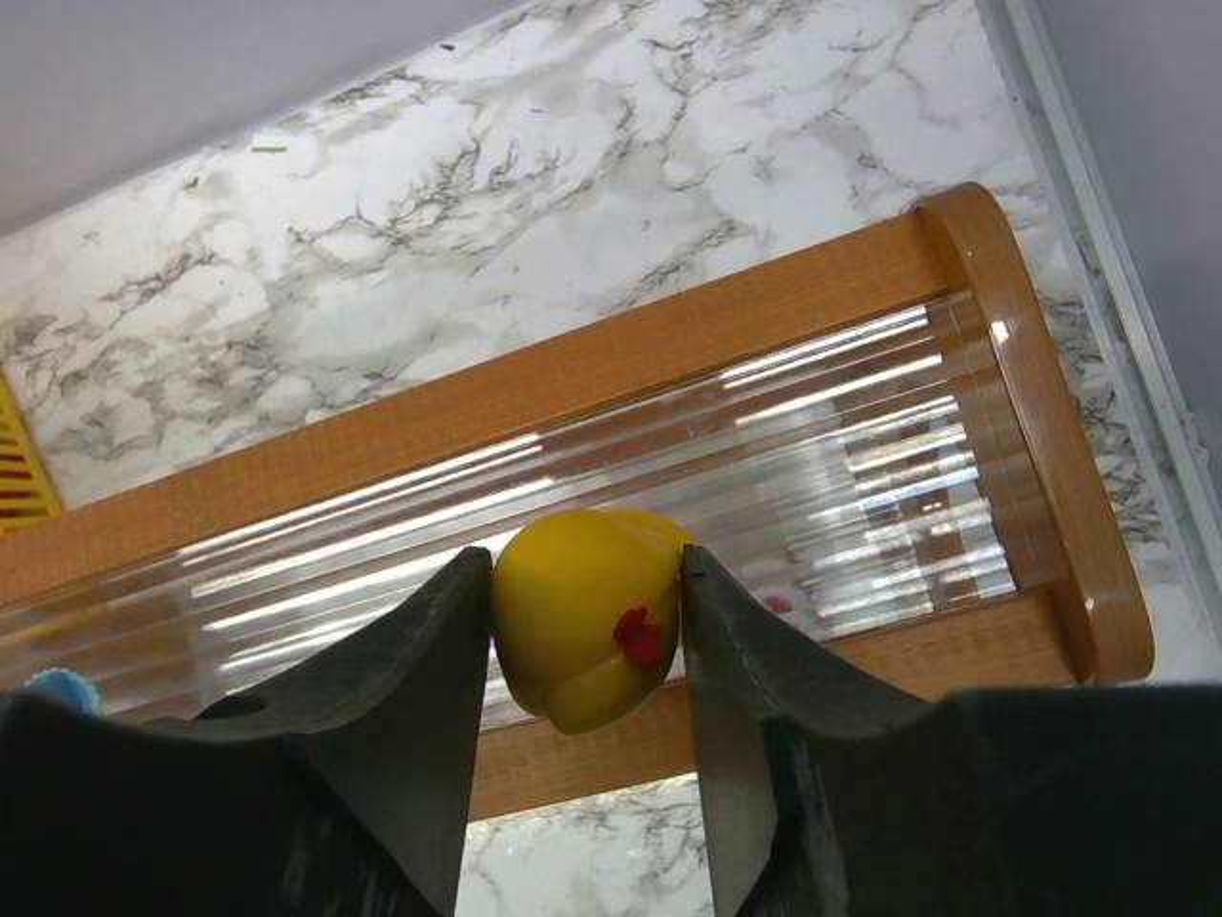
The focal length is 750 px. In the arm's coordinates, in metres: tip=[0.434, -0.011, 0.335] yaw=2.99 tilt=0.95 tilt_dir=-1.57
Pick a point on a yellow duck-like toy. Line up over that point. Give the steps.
Yellow duck-like toy: pixel (587, 577)
Where the gripper would land: (585, 561)
Gap right in the picture ≈ 0.006 m
Gap up in the picture ≈ -0.001 m
Picture right, in the arm's axes = (cos(yaw), sin(yaw)) = (cos(2.99), sin(2.99)) = (-0.989, 0.151)
Picture up, in the arm's axes = (-sin(yaw), cos(yaw)) = (-0.151, -0.989)
Move = gap right * picture right + gap up * picture up = 0.006 * (-0.989, 0.151) + (-0.001) * (-0.151, -0.989) = (-0.006, 0.002) m
New position = tip + move = (0.434, -0.011) + (-0.006, 0.002) = (0.428, -0.009) m
Distance to move = sqrt((-0.006)^2 + 0.002^2) = 0.006 m
Lined up to begin with (within 0.02 m)? 0.006 < 0.02, so yes
